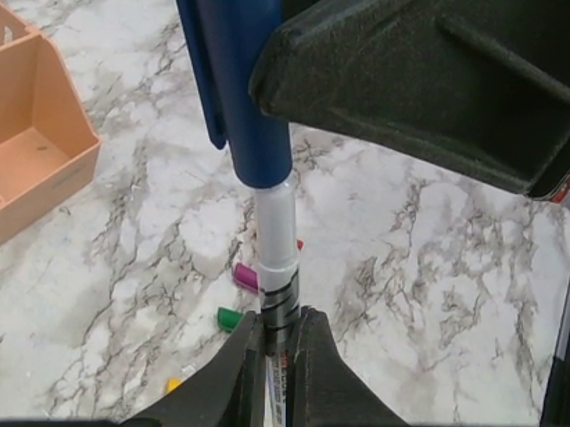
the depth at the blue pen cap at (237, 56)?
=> 0.082m
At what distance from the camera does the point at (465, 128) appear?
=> 0.116m
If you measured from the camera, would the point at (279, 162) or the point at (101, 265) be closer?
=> the point at (279, 162)
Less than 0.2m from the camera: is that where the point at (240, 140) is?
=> yes
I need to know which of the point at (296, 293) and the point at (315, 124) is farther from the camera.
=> the point at (296, 293)
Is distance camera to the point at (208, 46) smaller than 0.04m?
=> no
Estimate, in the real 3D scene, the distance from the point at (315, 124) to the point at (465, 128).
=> 0.043m
